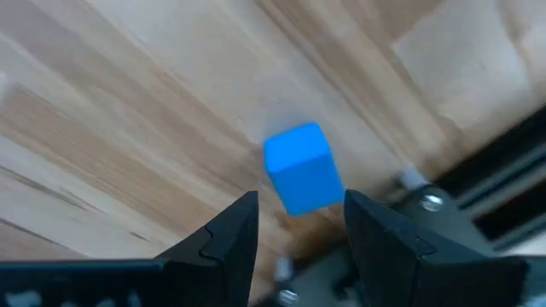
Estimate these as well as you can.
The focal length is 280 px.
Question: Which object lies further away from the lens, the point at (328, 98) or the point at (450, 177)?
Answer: point at (450, 177)

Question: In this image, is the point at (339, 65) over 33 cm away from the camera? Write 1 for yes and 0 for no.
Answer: 0

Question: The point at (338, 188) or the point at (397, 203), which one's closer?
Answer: point at (338, 188)

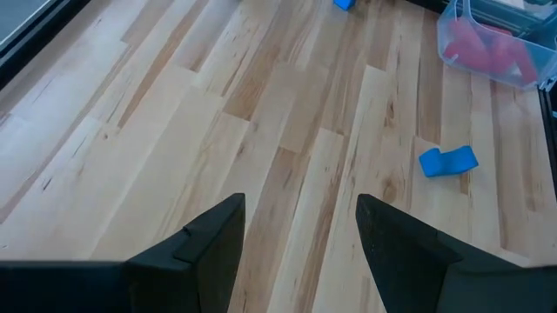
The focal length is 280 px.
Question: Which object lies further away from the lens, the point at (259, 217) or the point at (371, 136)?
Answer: point at (371, 136)

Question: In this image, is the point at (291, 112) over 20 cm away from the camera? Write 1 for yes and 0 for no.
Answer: 1

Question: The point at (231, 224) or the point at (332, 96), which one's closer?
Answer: point at (231, 224)

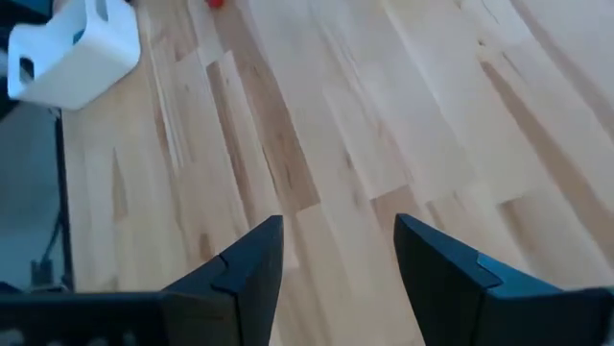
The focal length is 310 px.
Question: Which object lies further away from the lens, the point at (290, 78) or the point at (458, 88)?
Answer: point at (290, 78)

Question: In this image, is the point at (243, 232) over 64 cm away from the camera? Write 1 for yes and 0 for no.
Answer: 0

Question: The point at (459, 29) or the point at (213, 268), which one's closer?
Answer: point at (213, 268)

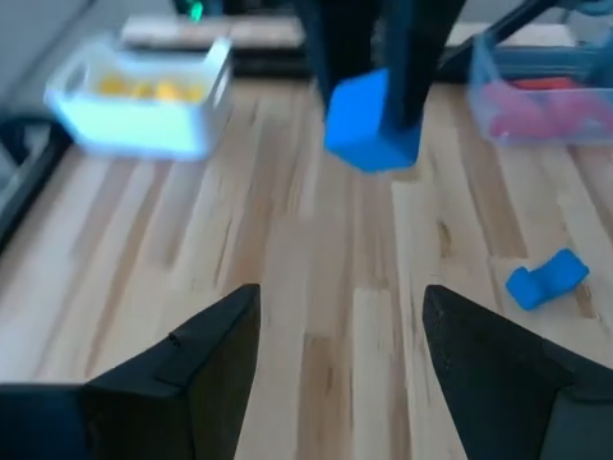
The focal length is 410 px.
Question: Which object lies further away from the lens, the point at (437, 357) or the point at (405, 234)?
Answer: point at (405, 234)

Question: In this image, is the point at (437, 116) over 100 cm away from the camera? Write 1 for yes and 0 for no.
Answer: 0

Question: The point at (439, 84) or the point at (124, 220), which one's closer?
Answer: point at (124, 220)

